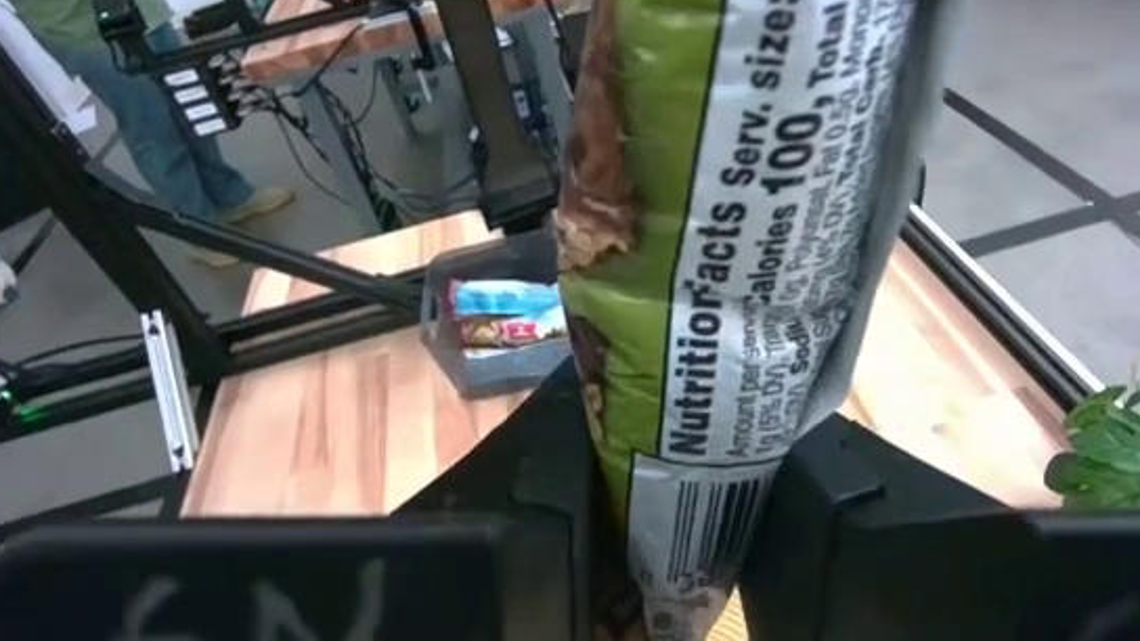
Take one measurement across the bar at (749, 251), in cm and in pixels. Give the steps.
Actual size ≈ 3.3 cm
Endpoints: (554, 213), (881, 278)
Apparent size = √((881 − 554)² + (278 − 213)²) = 333 px
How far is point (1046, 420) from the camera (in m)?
0.510
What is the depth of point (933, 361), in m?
0.570
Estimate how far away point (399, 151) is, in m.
2.669
